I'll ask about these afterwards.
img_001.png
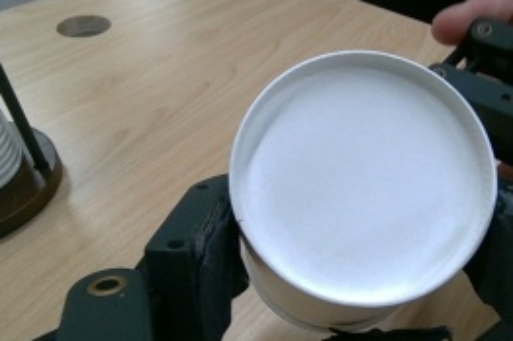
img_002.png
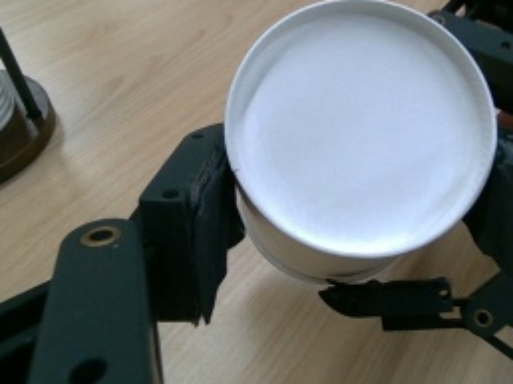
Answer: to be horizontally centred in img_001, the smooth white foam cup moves left.
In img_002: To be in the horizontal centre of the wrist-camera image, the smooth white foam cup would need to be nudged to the left.
